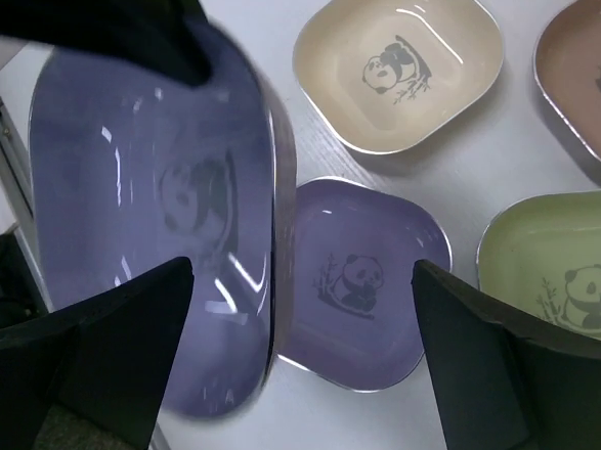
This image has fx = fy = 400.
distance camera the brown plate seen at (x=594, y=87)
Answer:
Around 0.286 m.
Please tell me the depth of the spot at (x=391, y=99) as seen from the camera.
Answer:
Around 0.334 m.
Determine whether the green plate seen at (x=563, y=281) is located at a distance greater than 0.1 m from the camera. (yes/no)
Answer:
Yes.
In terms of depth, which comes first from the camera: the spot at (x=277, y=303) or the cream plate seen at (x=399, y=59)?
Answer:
The spot at (x=277, y=303).
